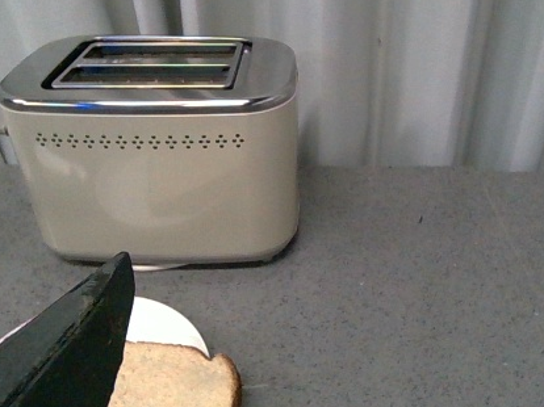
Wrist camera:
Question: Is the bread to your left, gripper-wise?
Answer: yes

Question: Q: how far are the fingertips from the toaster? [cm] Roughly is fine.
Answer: approx. 34 centimetres

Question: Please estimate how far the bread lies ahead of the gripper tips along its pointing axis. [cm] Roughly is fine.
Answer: approx. 14 centimetres

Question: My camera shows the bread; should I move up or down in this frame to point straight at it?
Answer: down

